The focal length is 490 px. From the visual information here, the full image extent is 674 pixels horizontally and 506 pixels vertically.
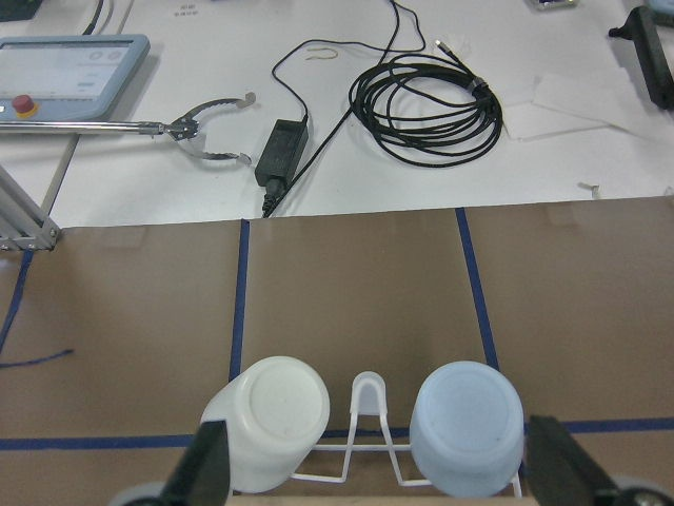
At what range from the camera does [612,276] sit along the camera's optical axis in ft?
1.576

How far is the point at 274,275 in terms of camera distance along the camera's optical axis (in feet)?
1.672

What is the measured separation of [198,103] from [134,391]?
0.494m

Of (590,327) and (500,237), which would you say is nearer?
(590,327)

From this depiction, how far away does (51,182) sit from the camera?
27.83 inches

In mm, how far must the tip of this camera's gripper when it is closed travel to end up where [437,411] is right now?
125

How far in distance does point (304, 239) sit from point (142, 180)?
309mm

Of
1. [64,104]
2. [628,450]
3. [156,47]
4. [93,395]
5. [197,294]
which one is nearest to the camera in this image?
[628,450]

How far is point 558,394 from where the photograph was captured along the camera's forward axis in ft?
1.391

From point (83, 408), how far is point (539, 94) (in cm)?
71.7

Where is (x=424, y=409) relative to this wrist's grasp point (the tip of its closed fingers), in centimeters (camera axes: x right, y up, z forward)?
(3.6, -3.0, 11.3)

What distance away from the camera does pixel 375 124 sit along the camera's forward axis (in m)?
0.717

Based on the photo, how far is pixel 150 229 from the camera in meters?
0.553

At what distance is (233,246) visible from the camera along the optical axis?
0.533 m

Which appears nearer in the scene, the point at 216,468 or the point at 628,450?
the point at 216,468

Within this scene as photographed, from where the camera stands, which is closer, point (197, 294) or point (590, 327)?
point (590, 327)

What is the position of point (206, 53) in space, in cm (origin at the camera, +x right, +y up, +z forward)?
(-23.1, 35.0, 85.7)

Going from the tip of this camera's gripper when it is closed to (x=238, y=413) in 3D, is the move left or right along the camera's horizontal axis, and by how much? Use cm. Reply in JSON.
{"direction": "left", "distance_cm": 6.9}

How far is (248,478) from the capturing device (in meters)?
0.285

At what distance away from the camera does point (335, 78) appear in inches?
31.29

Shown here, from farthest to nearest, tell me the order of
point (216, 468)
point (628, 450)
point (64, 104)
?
point (64, 104)
point (628, 450)
point (216, 468)

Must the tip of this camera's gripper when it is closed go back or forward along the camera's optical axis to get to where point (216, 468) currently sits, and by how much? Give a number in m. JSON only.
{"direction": "back", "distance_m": 0.029}

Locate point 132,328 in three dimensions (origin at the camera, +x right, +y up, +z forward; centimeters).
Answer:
(-20.7, -7.5, 48.9)

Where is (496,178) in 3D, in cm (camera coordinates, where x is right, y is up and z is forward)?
(21.1, 10.0, 65.7)

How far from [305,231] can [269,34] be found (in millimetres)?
508

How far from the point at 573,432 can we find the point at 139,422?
37.4cm

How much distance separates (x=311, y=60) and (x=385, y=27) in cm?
15.2
